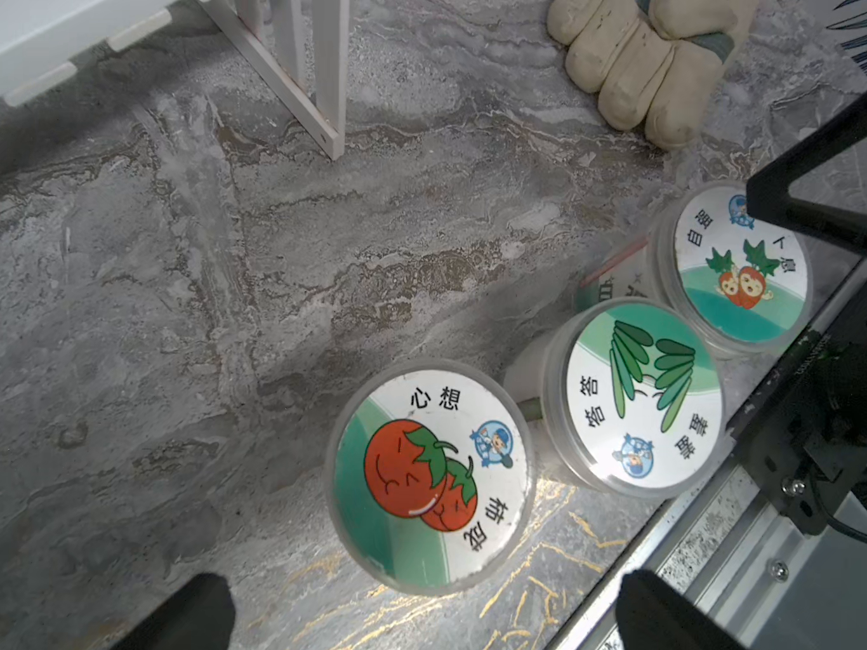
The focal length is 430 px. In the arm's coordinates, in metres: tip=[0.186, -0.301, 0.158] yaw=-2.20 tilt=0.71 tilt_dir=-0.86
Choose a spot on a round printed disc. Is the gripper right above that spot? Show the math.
Round printed disc: at (432, 474)
Going straight down, the gripper lands at: (393, 545)
Gap right in the picture ≈ 0.014 m
Gap up in the picture ≈ 0.023 m
Picture right, in the arm's axes = (cos(yaw), sin(yaw)) = (cos(-2.20), sin(-2.20)) = (-0.589, -0.808)
Picture up, in the arm's axes = (-sin(yaw), cos(yaw)) = (0.808, -0.589)
Move = gap right * picture right + gap up * picture up = 0.014 * (-0.589, -0.808) + 0.023 * (0.808, -0.589) = (0.010, -0.025) m
Goal = tip + move = (0.186, -0.301) + (0.010, -0.025) = (0.196, -0.326) m
Distance to move = sqrt(0.010^2 + (-0.025)^2) = 0.027 m
Lined up (within 0.02 m)? 0.027 >= 0.02, so no
